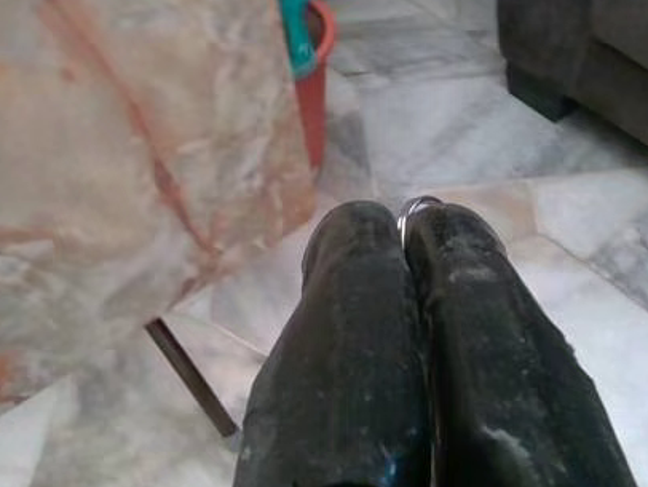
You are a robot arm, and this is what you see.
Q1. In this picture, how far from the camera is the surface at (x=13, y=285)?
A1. Approx. 54.7 cm.

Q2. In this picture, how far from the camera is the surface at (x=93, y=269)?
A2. Approx. 58.7 cm.

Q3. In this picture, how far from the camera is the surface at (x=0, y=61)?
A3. Approx. 43.7 cm.

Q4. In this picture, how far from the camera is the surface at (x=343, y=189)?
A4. Approx. 103.9 cm.

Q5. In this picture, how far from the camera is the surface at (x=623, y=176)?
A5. Approx. 98.6 cm.

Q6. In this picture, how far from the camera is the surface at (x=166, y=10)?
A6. Approx. 48.5 cm.

